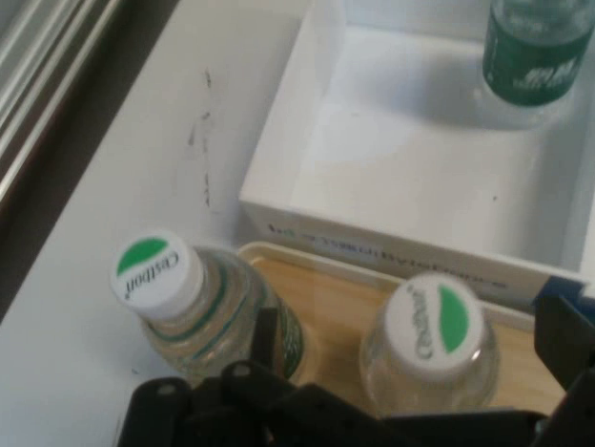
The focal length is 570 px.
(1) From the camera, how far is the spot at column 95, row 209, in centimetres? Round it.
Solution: 45 centimetres
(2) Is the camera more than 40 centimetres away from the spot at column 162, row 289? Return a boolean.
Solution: False
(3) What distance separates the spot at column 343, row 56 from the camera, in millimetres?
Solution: 460 millimetres
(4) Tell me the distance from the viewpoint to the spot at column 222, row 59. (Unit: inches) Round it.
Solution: 19 inches
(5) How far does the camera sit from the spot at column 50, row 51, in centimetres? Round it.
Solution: 52 centimetres
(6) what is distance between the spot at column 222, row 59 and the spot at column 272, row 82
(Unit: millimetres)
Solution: 51 millimetres
